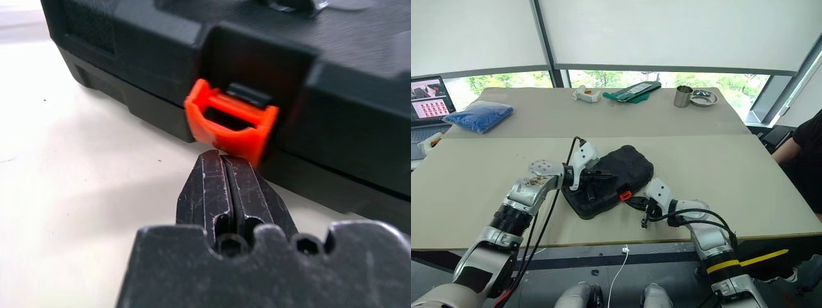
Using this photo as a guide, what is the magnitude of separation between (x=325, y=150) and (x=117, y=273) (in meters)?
0.085

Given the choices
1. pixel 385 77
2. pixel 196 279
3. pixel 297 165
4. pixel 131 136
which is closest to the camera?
pixel 196 279

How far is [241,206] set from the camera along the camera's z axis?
0.063 m

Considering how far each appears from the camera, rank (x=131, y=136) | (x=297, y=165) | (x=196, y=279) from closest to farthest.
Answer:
(x=196, y=279), (x=297, y=165), (x=131, y=136)

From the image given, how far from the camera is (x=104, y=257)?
3.72 inches

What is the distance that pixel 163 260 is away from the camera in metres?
0.045

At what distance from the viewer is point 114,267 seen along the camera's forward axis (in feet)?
0.304

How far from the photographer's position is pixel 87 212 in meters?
0.105

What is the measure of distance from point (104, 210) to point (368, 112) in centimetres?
10.1

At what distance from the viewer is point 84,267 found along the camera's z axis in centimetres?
9.2

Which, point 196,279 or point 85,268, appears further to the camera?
point 85,268

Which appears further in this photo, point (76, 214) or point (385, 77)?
point (76, 214)

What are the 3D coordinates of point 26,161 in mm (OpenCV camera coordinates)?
(-82, 5, 118)

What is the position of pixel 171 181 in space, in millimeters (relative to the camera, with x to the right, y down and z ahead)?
(-14, 14, 116)

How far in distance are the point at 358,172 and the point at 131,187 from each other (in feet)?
0.295

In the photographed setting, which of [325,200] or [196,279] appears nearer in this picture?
[196,279]

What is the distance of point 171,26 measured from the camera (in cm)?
8.7

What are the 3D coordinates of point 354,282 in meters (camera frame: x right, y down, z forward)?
(0.025, 0.022, 0.041)

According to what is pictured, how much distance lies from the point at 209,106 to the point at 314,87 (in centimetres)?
3.4

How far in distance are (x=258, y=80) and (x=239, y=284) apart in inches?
2.55

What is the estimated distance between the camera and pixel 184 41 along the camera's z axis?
84 mm

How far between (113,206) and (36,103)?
0.084 metres

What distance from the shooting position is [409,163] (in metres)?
0.075
